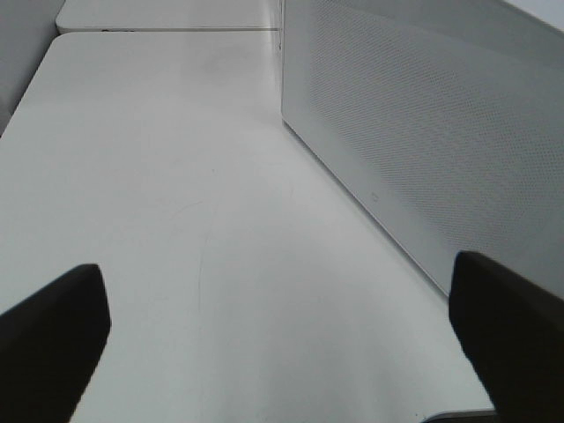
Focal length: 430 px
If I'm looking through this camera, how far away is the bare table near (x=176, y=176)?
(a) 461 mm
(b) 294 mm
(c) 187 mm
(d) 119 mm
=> (a)
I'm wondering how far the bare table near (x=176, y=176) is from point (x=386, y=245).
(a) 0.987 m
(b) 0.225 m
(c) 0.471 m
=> (b)
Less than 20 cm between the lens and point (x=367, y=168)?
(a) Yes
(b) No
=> (b)
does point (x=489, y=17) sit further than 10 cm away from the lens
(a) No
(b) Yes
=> (b)
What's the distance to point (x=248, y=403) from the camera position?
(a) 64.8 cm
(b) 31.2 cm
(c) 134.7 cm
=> (b)
